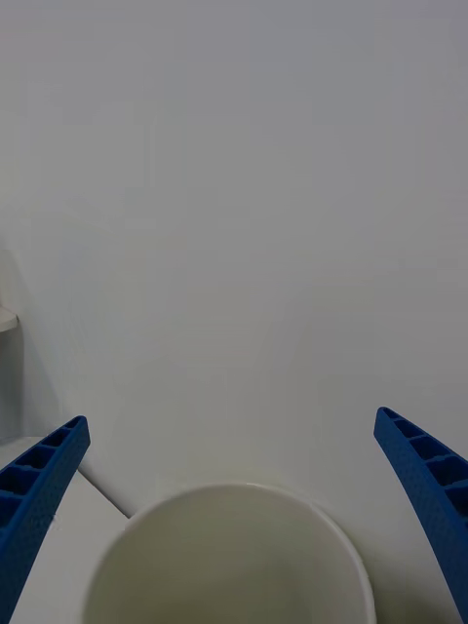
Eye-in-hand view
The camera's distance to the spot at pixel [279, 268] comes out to 11.9 inches.
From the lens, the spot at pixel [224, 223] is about 12.9 inches away.
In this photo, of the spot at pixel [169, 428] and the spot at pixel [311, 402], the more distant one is the spot at pixel [169, 428].
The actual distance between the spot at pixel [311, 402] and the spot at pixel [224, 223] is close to 6.5 inches.
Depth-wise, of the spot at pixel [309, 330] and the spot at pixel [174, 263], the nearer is the spot at pixel [309, 330].
